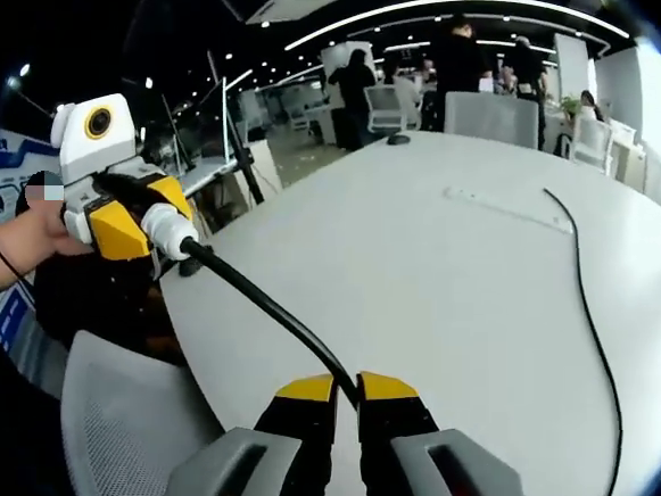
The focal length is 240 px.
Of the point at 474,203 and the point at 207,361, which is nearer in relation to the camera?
the point at 207,361

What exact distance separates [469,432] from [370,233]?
35.1 cm

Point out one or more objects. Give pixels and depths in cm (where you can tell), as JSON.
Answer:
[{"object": "cable", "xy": [259, 298]}, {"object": "gland", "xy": [171, 232], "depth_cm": 9.7}]

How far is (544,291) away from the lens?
229 millimetres

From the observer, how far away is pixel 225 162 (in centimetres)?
56.6

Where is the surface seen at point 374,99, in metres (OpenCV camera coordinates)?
(0.478, -1.666, 2.293)

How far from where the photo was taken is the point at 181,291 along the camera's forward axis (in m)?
0.43

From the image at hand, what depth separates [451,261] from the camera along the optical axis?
1.074 feet

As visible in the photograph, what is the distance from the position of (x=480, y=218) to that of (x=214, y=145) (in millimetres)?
716

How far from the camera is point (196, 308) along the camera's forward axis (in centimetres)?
37.7

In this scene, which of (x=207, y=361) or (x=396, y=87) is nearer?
(x=207, y=361)

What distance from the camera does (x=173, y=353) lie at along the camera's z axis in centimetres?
51.0

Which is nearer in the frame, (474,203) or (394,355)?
(394,355)

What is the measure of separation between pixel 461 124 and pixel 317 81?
5.16 meters

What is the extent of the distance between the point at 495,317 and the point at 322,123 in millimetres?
4263

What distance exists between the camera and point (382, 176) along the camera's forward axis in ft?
2.06

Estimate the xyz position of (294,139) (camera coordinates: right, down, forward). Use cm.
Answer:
(-74.2, -219.3, 447.6)

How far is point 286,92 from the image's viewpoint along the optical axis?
456.4 centimetres
